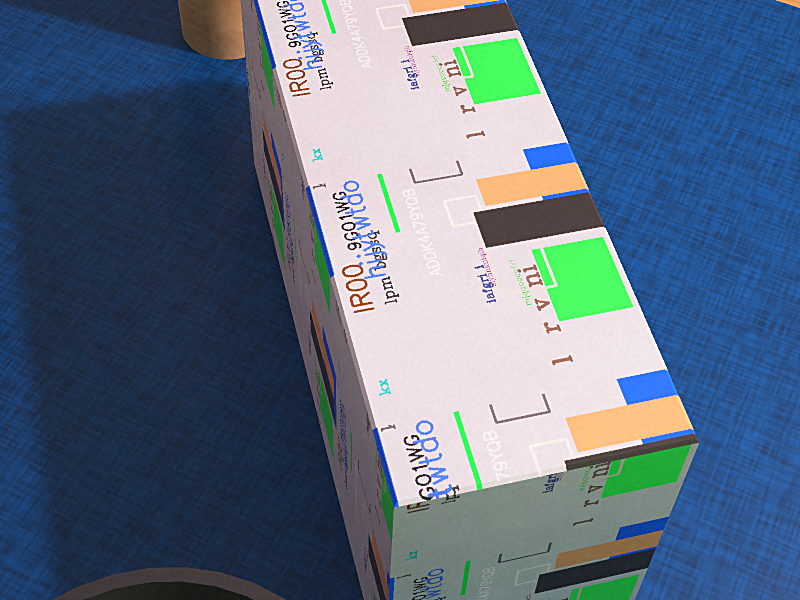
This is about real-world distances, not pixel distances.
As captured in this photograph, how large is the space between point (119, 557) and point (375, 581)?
79 mm

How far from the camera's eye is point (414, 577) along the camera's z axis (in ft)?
0.966

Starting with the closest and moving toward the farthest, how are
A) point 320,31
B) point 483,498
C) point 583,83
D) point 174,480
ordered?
point 483,498
point 320,31
point 174,480
point 583,83

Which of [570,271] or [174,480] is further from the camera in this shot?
[174,480]

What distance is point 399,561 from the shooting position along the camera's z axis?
28.6 cm

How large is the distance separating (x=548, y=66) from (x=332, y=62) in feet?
0.509

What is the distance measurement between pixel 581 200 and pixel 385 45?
68 millimetres

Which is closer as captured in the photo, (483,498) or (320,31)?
(483,498)

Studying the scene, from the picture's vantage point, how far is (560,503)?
283mm

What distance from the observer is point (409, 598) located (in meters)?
0.303

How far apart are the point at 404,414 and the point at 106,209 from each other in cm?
18.7

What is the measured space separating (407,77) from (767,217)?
0.157 meters

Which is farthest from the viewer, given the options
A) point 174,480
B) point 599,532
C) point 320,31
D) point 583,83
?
point 583,83

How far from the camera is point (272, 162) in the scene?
1.248 feet

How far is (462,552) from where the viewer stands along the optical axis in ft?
0.953

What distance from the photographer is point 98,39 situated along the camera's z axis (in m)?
0.476

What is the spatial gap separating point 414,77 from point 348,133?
2.5 centimetres

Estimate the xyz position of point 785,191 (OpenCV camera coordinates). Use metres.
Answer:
(0.126, -0.036, 0.443)

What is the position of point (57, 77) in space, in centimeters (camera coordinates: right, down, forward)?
(-11.7, -7.6, 46.4)

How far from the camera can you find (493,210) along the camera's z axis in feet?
1.017

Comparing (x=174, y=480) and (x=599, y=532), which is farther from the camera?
(x=174, y=480)

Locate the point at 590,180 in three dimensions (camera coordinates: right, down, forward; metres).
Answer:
(0.062, -0.039, 0.443)

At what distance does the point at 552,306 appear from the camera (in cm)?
29.4
